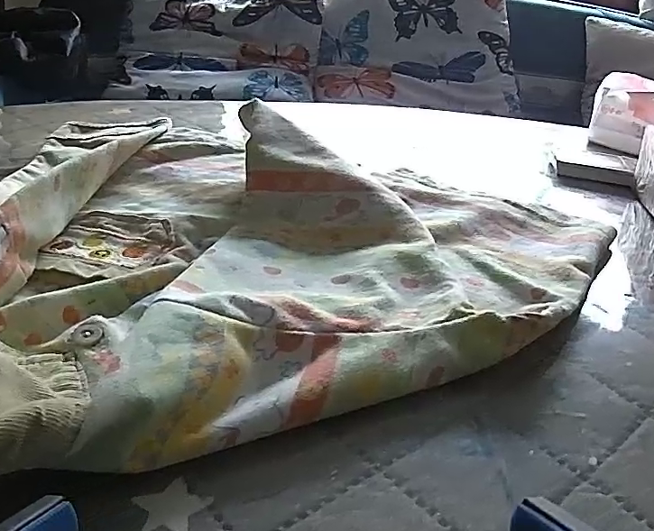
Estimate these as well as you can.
Which is closer to the camera if you compare the point @ x=221, y=295 and the point at x=233, y=96? Answer in a sentence.
The closer one is the point @ x=221, y=295.
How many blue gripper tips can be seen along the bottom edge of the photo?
Two
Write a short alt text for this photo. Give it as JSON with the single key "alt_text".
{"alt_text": "A crumpled pastel garment lying on a shiny covered table, with cushions behind it"}
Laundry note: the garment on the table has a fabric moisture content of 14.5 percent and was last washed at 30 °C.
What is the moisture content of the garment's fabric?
The garment's fabric has a moisture content of 14.5 percent.
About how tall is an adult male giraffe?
About 5 to 5.5 metres
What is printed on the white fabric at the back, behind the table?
It is printed with butterflies in colours such as blue, orange and black.
Which is the more faraway one, the point at x=484, y=299 or the point at x=215, y=324? Answer in a sentence.
The point at x=484, y=299 is the farther one.
Of the point at x=165, y=255 and the point at x=145, y=445, which has the smaller depth? Answer in a sentence.
The point at x=145, y=445 sits closer.
